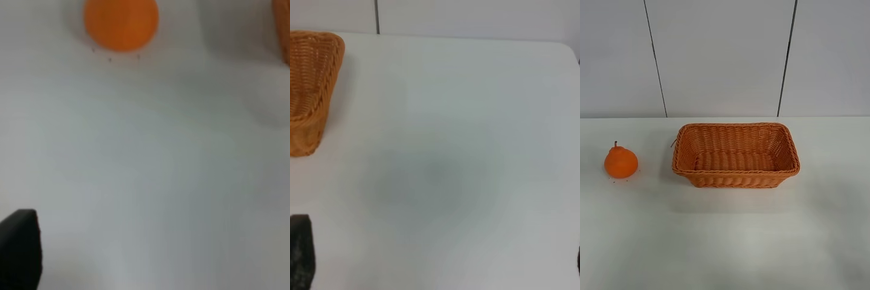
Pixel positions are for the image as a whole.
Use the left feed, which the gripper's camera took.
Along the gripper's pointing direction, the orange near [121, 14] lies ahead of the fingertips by 32.3cm.
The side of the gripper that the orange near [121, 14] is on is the left.
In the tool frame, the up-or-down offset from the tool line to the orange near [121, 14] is 6.1cm up.
